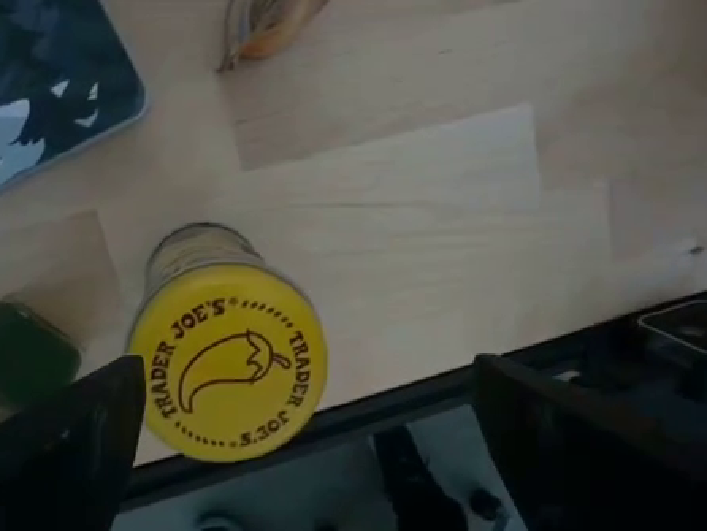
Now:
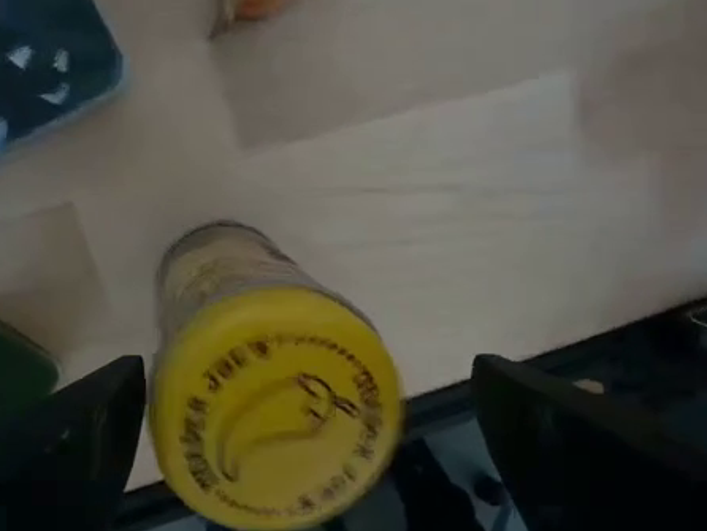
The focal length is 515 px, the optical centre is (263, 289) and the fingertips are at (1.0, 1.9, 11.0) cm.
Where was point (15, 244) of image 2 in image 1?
[46, 245]
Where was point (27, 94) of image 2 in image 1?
[64, 119]
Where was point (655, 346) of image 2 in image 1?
[608, 347]
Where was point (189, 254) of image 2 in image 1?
[174, 245]
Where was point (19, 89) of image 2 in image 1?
[58, 115]
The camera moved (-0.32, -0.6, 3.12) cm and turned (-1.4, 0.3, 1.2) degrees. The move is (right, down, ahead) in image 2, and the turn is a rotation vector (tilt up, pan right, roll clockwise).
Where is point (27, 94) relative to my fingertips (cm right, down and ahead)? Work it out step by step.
Same point in image 1: (64, 119)
Lens distortion: small
Without the rotation = (64, 119) rotated by (1.4, -0.3, -1.2) degrees = (56, 109)
Disparity in x = 56 - 27 = 29 px
Pixels from centre = 56 - 263 = -207 px
Depth = (focal length * move right - pixels from centre * move ahead) / disparity = (515 * (-0.32) - (-207) * 3.12) / 29 = (-164.8 - (-645.84)) / 29 = 481.04 / 29 = 16.6 cm
Right of the camera = (x - centre x) * depth / focal length = (27 - 263) * 16.6 / 515 = -7.6 cm
Down from the camera = (y - centre y) * depth / focal length = (94 - 289) * 16.6 / 515 = -6.3 cm
From the fingertips = (right, down, depth) - fingertips = (-7.6, -6.3, 16.6) - (1.0, 1.9, 11.0) = (-8.6, -8.2, 5.6) cm
Would closing now pinch that exact spot? no
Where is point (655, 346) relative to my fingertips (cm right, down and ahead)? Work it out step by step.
Same point in image 1: (608, 347)
Lens distortion: small
Without the rotation = (608, 347) rotated by (1.4, -0.3, -1.2) degrees = (604, 327)
Disparity in x = 604 - 655 = -51 px
Pixels from centre = 604 - 263 = 341 px
Depth = (focal length * move right - pixels from centre * move ahead) / disparity = (515 * (-0.32) - 341 * 3.12) / (-51) = (-164.8 - 1063.92) / (-51) = -1228.72 / (-51) = 24.1 cm
Right of the camera ≈ 18.6 cm
Down from the camera ≈ 2.7 cm
From the fingertips = (right, down, depth) - fingertips = (18.6, 2.7, 24.1) - (1.0, 1.9, 11.0) = (17.6, 0.8, 13.1) cm
Would closing now pinch that exact spot? no
